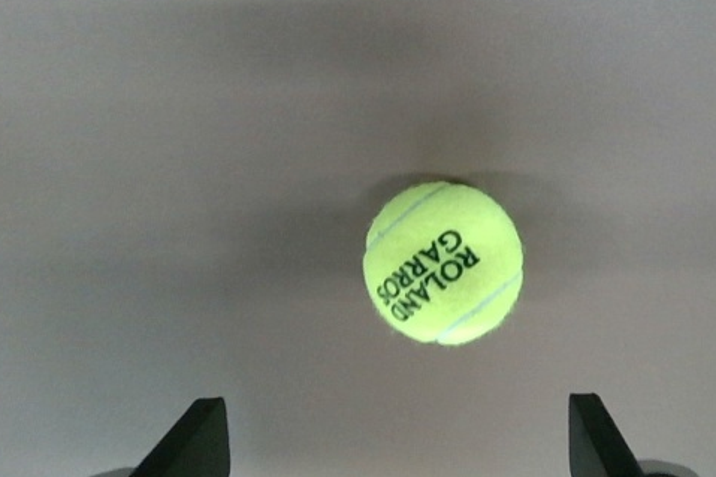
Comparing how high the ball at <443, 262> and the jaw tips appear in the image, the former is higher.
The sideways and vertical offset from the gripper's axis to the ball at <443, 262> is 14 millimetres to the right and 27 millimetres up.
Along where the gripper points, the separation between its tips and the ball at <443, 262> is 61 millimetres.
